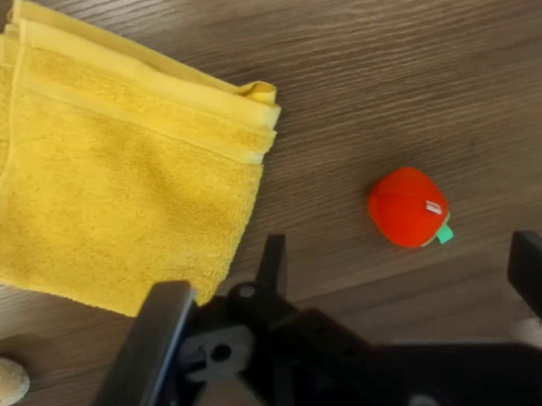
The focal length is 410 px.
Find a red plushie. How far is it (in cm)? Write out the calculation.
Pixel: (403, 209)
Opposite edges: (385, 175), (431, 241)
Span in pixels = √((431 - 385)² + (241 - 175)²) = 80 px
Real span ≈ 5.5 cm
Depth = focal length · real span / span in pixels = 410 · 5.5 / 80 = 28.2 cm
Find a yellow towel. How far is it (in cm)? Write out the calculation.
Pixel: (121, 164)
Opposite edges: (76, 301), (140, 45)
Span in pixels = √((140 - 76)² + (301 - 45)²) = 264 px
Real span ≈ 17.5 cm
Depth = focal length · real span / span in pixels = 410 · 17.5 / 264 = 27.2 cm
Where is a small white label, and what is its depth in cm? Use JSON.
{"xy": [434, 207], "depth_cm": 27.2}
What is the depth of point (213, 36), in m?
0.269
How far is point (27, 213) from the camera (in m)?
0.273
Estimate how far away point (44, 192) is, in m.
0.271
